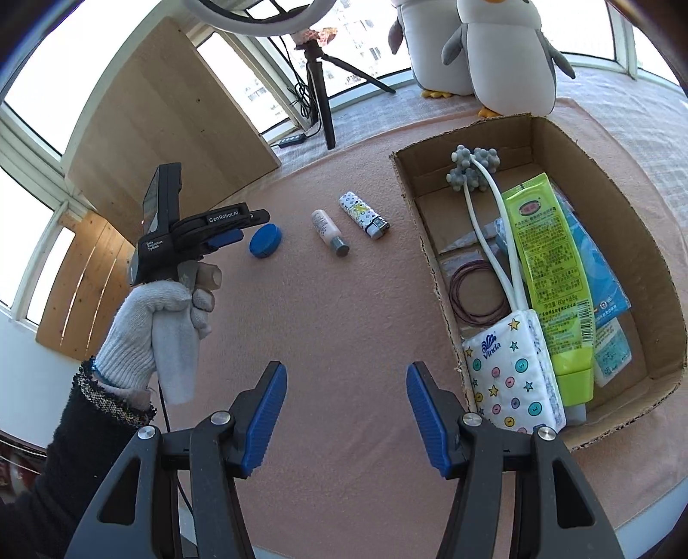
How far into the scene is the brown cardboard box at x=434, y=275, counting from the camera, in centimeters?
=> Roughly 15.8 centimeters.
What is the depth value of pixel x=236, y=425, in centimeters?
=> Roughly 7.3 centimeters.
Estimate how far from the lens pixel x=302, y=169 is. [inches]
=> Roughly 15.6 inches.
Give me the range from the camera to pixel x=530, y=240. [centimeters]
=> Roughly 14.4 centimeters.
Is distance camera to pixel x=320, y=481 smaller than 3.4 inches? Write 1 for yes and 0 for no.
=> 0
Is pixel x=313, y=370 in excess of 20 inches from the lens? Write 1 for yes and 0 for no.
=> 0
